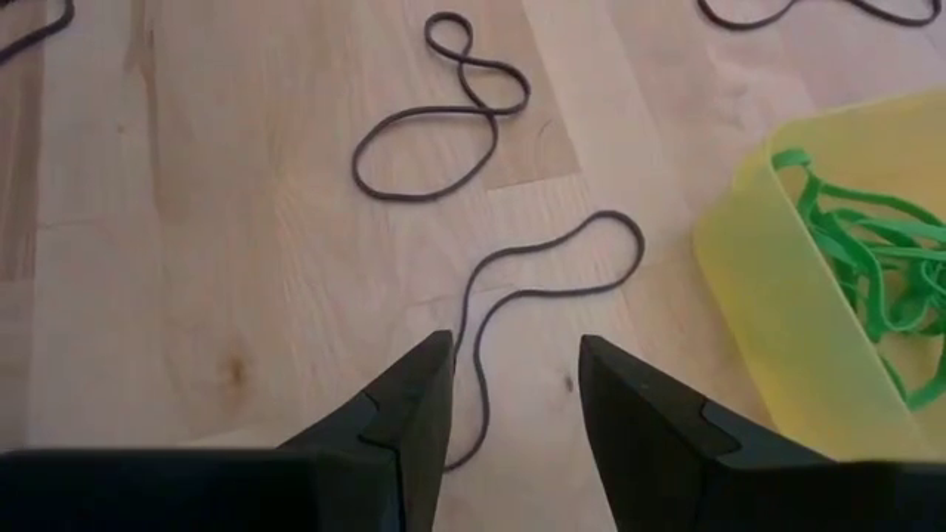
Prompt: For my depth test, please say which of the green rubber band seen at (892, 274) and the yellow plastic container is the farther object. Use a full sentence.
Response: Of the green rubber band seen at (892, 274) and the yellow plastic container, the more remote from the camera is the green rubber band.

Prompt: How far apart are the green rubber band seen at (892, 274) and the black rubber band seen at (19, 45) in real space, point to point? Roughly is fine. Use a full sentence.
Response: The straight-line distance between the green rubber band seen at (892, 274) and the black rubber band seen at (19, 45) is 41 cm.

